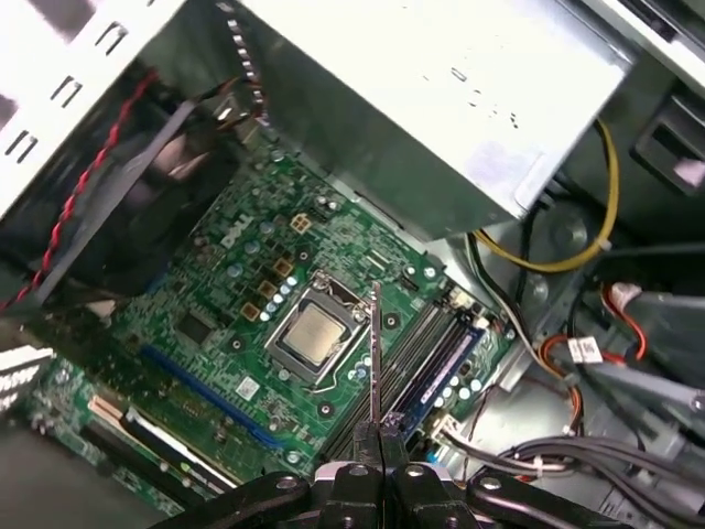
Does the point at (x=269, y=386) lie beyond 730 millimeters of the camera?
Nope
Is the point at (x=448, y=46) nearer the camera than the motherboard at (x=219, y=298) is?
Yep
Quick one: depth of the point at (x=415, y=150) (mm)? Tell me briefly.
Depth: 173 millimeters.
